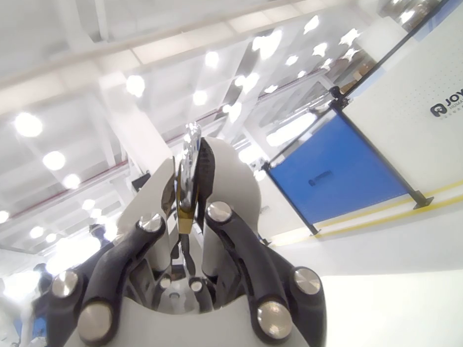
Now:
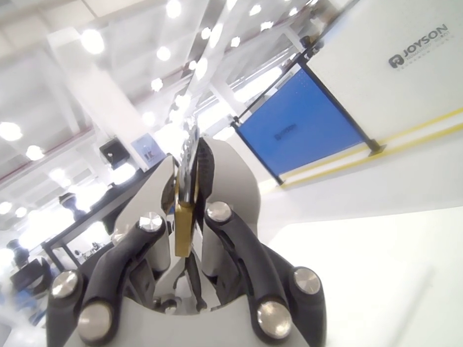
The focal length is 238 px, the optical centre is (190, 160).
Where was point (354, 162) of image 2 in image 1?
[397, 215]
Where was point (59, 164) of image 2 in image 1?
[92, 195]
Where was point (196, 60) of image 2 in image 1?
[231, 104]
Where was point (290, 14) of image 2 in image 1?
[325, 63]
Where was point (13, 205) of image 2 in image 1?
[44, 230]
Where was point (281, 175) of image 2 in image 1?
[316, 224]
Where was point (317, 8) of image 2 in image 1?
[355, 59]
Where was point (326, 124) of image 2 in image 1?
[364, 173]
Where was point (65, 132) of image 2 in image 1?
[102, 164]
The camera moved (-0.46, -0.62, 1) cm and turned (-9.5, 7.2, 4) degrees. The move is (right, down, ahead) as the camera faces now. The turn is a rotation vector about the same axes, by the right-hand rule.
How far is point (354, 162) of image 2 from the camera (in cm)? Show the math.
Same point in image 1: (397, 215)
Lens distortion: too large to triangulate
Depth by eye ~ 227.1 cm
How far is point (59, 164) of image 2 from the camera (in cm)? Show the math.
Same point in image 1: (92, 195)
Lens distortion: small
Without the rotation = (92, 195) rotated by (9.5, -7.2, -4) degrees = (58, 164)
Disparity in x = 58 - 59 = -1 px, too small to triangulate
Depth by eye ~ 533.3 cm
